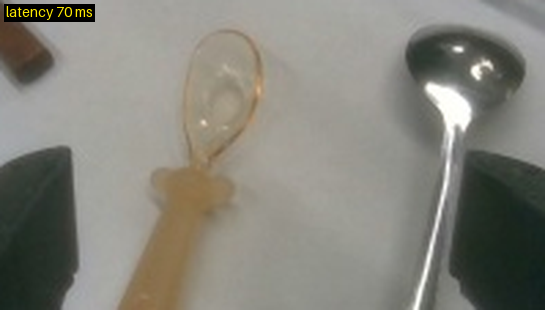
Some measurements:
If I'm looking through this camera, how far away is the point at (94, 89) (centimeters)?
21.5 cm

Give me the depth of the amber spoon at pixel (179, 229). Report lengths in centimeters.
17.4 cm

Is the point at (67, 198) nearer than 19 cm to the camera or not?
yes

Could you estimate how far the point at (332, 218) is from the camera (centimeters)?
18.4 cm

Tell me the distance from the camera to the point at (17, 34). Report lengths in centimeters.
22.0 cm

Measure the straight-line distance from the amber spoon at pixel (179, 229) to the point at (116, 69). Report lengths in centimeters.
7.6 cm

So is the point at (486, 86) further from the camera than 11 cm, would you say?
yes

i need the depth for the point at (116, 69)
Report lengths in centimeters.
21.9 cm

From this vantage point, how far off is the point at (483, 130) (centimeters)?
19.6 cm

